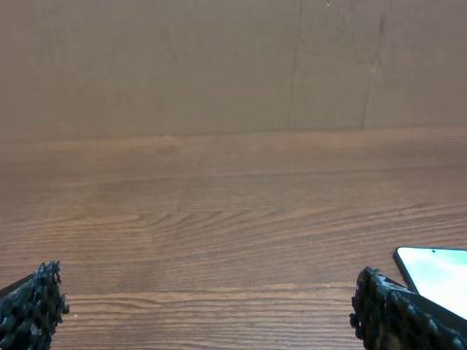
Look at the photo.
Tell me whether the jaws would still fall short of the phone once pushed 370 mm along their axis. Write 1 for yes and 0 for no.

0

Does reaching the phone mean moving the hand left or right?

right

